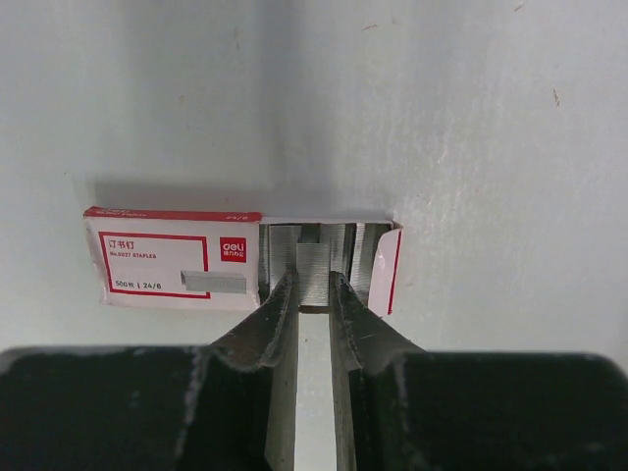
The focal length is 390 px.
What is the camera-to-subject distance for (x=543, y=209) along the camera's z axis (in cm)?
14.6

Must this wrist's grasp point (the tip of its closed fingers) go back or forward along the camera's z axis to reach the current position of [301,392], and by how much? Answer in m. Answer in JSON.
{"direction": "forward", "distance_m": 0.034}

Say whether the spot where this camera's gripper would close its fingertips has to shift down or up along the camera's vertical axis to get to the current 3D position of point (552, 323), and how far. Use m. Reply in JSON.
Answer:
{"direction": "down", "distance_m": 0.020}

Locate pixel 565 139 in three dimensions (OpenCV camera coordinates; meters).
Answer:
(0.089, -0.035, 0.137)

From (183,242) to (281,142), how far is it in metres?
0.052

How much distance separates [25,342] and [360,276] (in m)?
0.162

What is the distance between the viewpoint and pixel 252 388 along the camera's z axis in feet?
0.148

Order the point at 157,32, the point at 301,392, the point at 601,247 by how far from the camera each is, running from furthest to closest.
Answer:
1. the point at 301,392
2. the point at 601,247
3. the point at 157,32

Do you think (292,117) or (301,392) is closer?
(292,117)

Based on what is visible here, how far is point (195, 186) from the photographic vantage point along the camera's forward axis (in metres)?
0.149

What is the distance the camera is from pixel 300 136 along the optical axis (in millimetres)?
141

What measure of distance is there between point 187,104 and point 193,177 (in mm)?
27

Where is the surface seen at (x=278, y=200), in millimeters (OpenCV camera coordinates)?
(-16, -15, 149)

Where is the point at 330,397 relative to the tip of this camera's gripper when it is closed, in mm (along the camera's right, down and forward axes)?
(7, 60, 34)

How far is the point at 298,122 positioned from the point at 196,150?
4.0cm

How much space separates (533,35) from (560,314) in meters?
0.111

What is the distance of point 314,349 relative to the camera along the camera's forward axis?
17.4cm

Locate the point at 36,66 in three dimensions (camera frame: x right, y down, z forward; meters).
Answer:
(-0.101, -0.062, 0.136)

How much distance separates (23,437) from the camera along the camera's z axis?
1.18 inches

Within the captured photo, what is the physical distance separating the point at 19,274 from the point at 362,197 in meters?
0.153

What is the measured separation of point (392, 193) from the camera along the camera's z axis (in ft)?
0.481

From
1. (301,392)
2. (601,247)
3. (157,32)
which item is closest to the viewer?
(157,32)

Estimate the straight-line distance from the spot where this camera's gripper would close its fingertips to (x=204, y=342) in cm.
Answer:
6.4

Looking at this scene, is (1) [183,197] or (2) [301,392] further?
(2) [301,392]

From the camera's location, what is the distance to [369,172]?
0.472ft

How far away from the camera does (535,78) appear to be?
0.428ft
